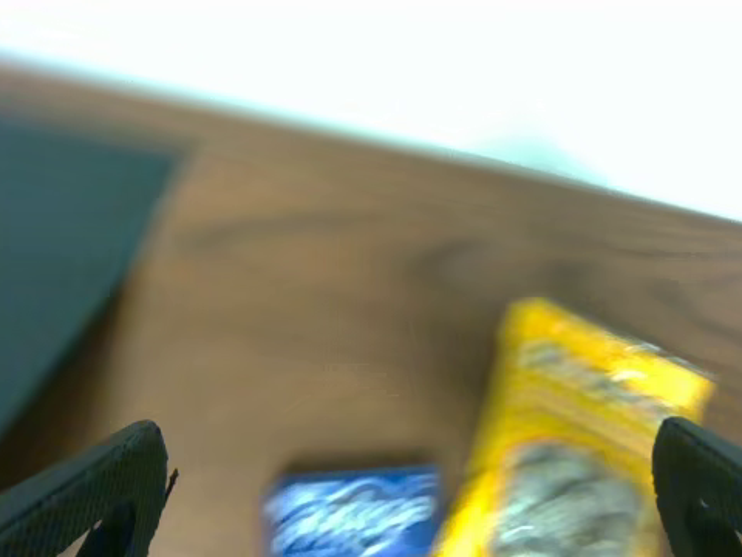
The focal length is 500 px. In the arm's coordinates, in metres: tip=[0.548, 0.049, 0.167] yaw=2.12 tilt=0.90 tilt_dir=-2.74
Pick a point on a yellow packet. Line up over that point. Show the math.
Yellow packet: pixel (555, 500)
Where the gripper would land: (339, 497)
Gap right in the picture ≈ 0.104 m
Gap up in the picture ≈ 0.001 m
Picture right, in the arm's axes = (cos(yaw), sin(yaw)) = (cos(2.12), sin(2.12)) = (-0.522, 0.853)
Picture up, in the arm's axes = (-sin(yaw), cos(yaw)) = (-0.853, -0.522)
Move = gap right × picture right + gap up × picture up = 0.104 × (-0.522, 0.853) + 0.001 × (-0.853, -0.522) = (-0.055, 0.088) m
New position = tip + move = (0.548, 0.049) + (-0.055, 0.088) = (0.493, 0.137) m
Length of the move = √((-0.055)² + 0.088²) = 0.104 m
Lined up already (within 0.02 m)? 0.104 ≥ 0.02, so no
